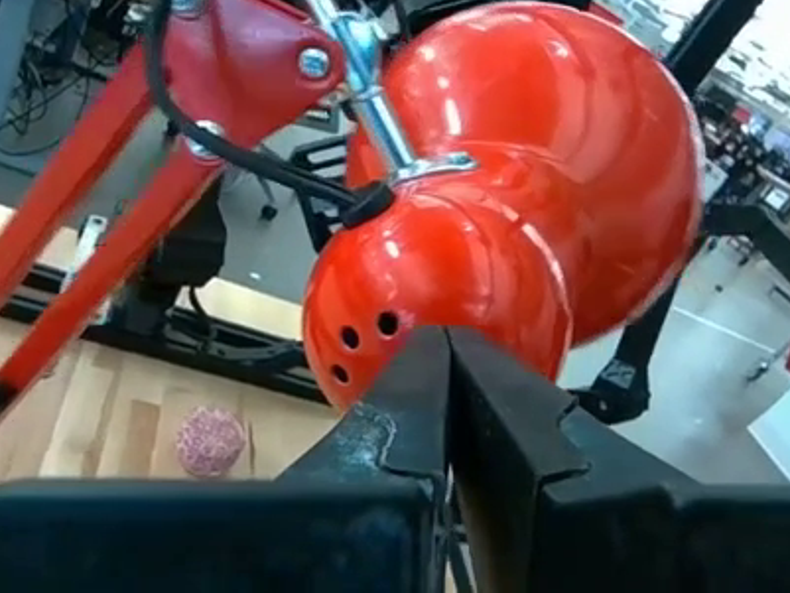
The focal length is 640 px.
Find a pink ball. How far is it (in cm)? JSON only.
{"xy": [213, 432], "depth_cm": 59.4}
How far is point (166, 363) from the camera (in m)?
0.69
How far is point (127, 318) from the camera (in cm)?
66.3
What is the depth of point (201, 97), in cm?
17.6
